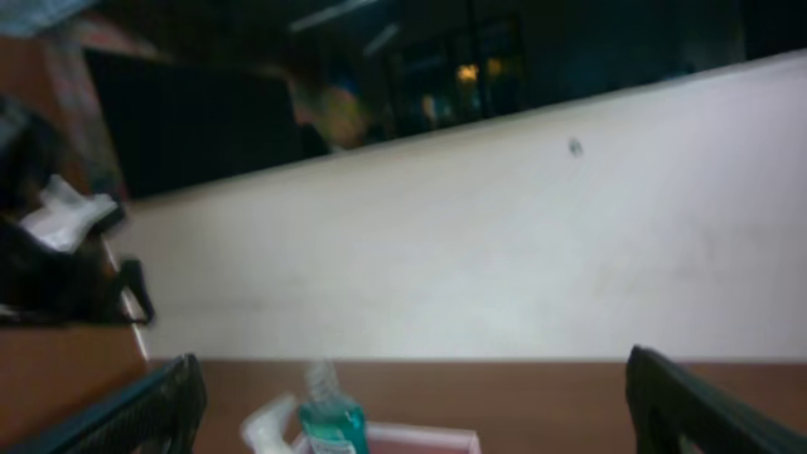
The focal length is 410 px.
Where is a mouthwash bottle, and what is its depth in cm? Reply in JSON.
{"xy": [332, 415], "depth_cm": 40.9}
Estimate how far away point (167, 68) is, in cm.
89.1
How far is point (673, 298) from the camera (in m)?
0.577
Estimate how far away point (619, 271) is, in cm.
59.3
